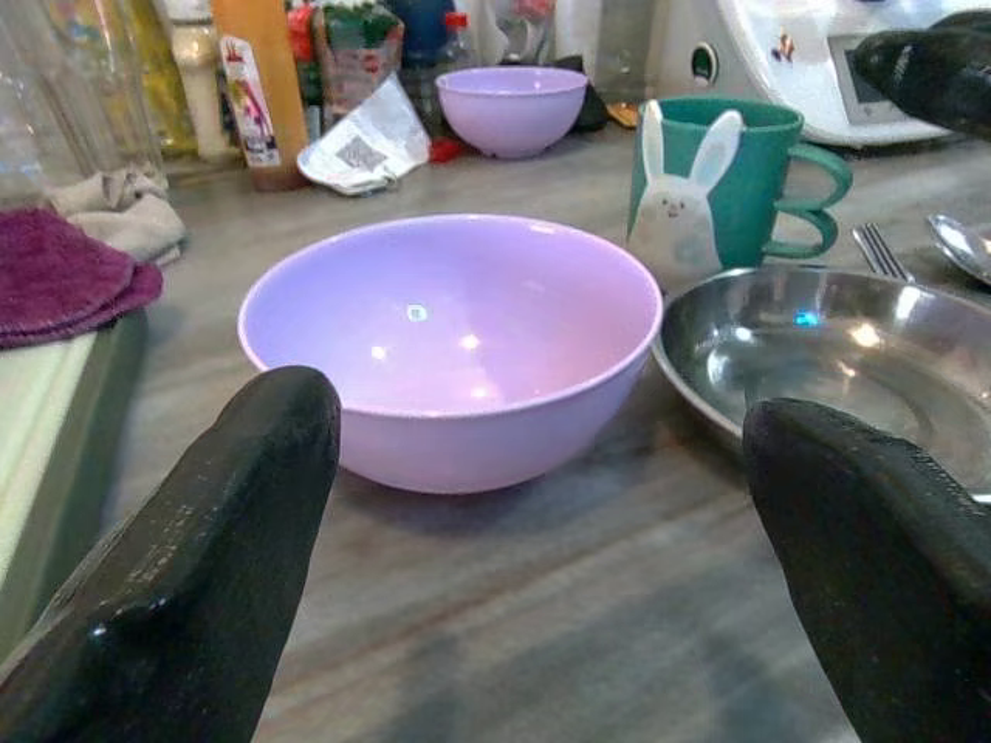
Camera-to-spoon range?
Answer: 35.5 centimetres
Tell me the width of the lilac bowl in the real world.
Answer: 11.9 centimetres
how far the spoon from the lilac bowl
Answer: 30.0 centimetres
